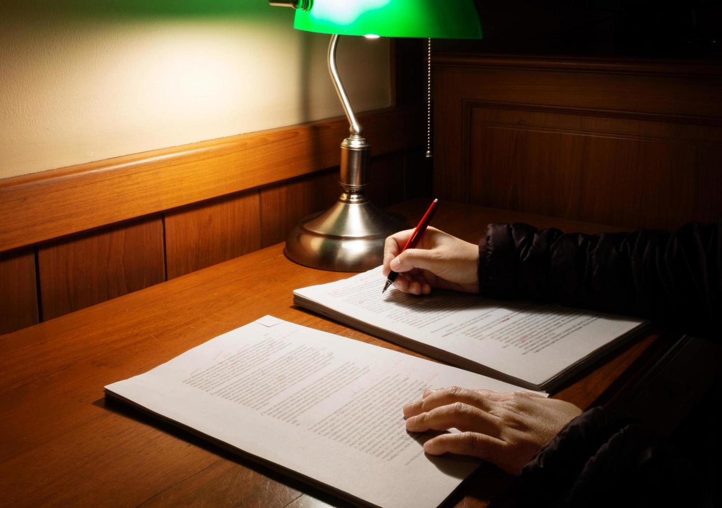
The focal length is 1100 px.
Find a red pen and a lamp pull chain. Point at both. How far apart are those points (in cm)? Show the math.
Red pen: at (413, 239), depth ~ 108.3 cm
Lamp pull chain: at (429, 103), depth ~ 134.9 cm
Offset across the image ~ 17.2 cm
Depth offset = 134.9 - 108.3 = 26.6 cm
Straight-line distance = sqrt(offset across the image**2 + depth offset**2) = sqrt(17.2**2 + 26.6**2) = 31.7 cm
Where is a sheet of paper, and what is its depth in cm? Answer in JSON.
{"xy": [476, 325], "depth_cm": 100.0}
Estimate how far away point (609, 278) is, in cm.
103.7
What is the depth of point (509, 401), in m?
0.849
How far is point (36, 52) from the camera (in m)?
1.003
